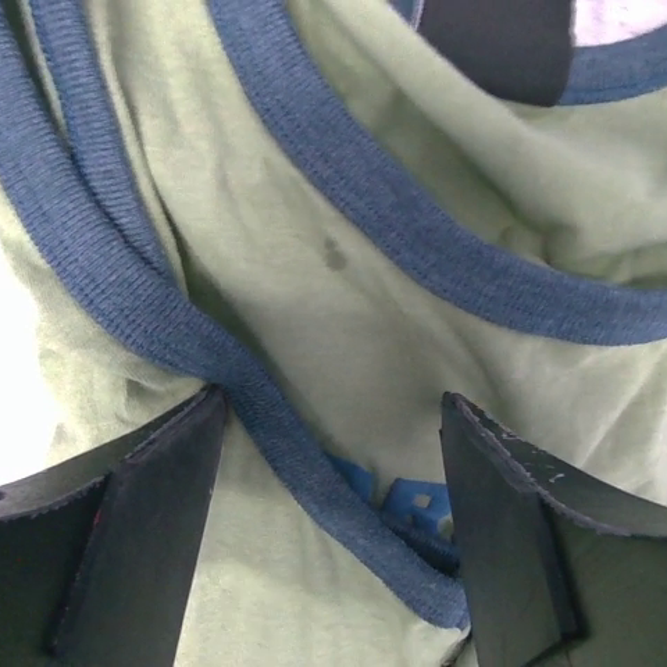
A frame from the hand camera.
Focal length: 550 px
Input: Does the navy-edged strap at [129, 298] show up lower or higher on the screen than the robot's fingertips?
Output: The navy-edged strap at [129, 298] is higher in the camera image.
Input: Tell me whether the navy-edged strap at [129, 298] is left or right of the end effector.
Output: Left, I think.
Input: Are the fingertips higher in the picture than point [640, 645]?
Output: Yes.
